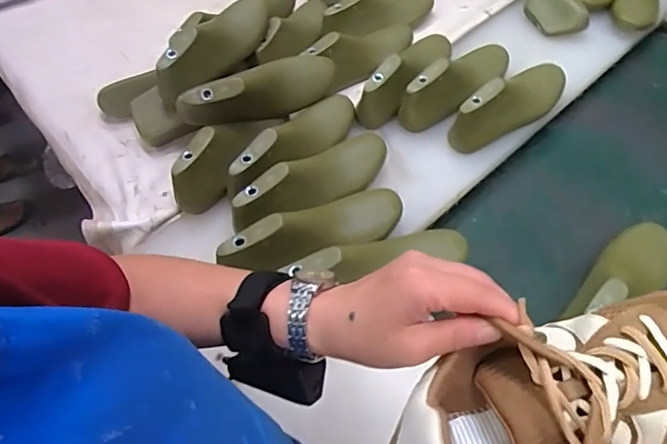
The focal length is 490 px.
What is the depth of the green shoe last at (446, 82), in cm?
82.2
